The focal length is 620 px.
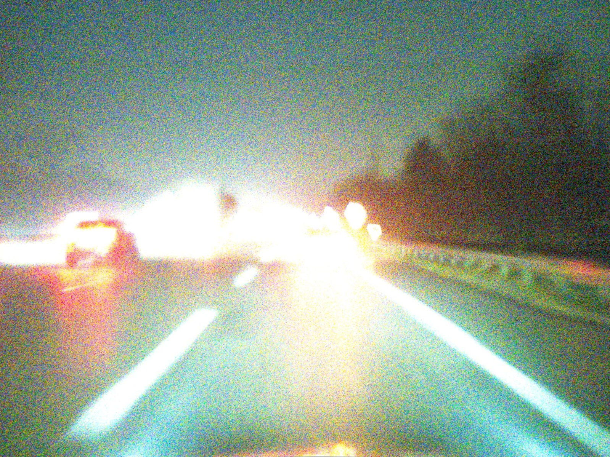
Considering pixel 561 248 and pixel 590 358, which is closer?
pixel 590 358

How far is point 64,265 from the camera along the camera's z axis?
66.0 ft

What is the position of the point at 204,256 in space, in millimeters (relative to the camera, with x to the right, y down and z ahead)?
(-6975, 1839, 42822)

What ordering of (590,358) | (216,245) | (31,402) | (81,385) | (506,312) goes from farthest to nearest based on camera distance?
(216,245) → (506,312) → (590,358) → (81,385) → (31,402)

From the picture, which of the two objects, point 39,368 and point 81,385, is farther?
point 39,368

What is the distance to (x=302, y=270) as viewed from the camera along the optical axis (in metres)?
20.1

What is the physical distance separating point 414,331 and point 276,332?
2.06 metres

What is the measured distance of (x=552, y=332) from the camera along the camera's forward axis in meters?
8.88

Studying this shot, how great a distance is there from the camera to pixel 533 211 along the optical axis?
2274cm

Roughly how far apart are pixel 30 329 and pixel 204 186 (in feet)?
111

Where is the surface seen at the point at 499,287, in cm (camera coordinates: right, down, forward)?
(513, 149, 1615)

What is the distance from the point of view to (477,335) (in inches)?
336

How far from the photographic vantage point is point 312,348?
25.8ft

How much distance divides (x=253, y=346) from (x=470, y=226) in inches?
941

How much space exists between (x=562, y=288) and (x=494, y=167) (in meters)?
16.2

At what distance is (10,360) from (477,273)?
1522cm

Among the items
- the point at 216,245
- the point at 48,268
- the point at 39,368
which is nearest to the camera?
the point at 39,368

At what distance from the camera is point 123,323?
9512mm

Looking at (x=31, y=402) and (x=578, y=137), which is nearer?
(x=31, y=402)

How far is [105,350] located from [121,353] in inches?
16.8

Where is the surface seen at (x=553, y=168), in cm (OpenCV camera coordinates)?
(867, -201, 2132)

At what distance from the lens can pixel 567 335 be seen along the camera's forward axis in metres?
8.84

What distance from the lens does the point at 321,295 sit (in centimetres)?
1354
